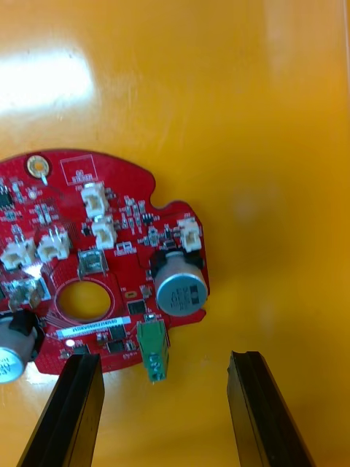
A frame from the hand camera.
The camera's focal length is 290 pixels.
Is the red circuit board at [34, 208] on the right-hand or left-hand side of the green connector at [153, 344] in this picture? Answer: left
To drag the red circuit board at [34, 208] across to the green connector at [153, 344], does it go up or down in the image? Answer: down
